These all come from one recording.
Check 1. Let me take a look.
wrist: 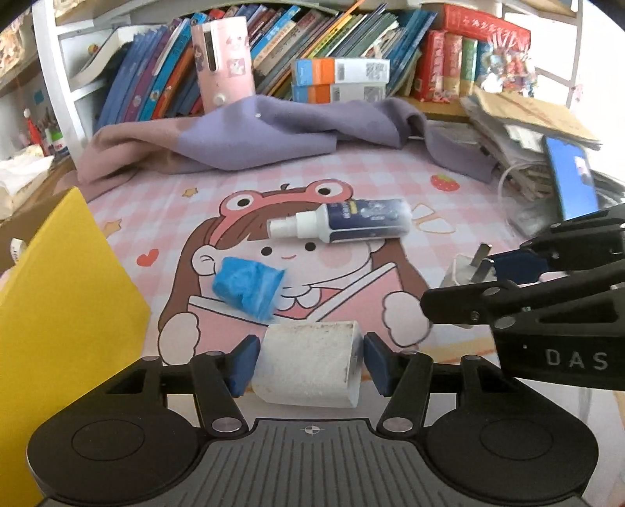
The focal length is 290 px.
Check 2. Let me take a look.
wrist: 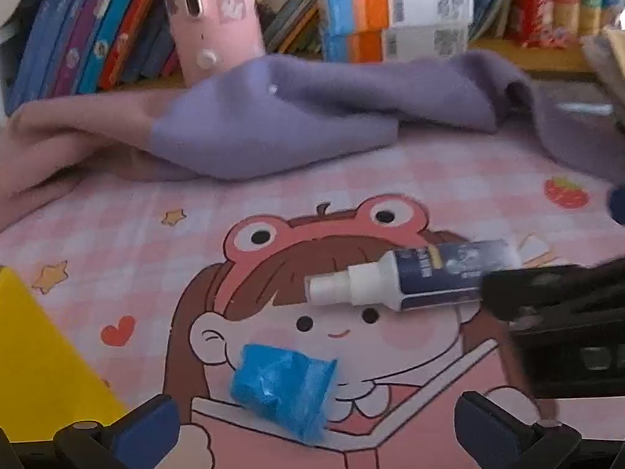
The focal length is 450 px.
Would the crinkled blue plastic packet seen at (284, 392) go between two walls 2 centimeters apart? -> no
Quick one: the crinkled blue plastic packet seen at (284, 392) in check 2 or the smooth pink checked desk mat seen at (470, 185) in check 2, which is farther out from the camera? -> the smooth pink checked desk mat
